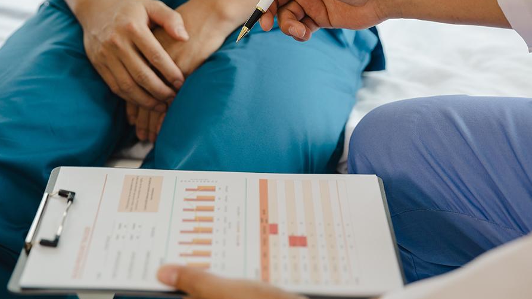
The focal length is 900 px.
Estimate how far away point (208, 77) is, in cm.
93.5
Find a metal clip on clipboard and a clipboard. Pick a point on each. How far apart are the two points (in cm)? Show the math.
Metal clip on clipboard: at (40, 216), depth ≈ 72.5 cm
Clipboard: at (133, 292), depth ≈ 67.8 cm
Gap in the image plane ≈ 9.4 cm
Depth gap = 72.5 − 67.8 = 4.7 cm
Distance = √(gap in the image plane² + depth gap²) = √(9.4² + 4.7²) = 10.5 cm
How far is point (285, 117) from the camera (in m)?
0.889
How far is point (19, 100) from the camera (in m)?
0.933
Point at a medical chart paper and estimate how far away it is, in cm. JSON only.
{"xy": [215, 231], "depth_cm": 72.2}
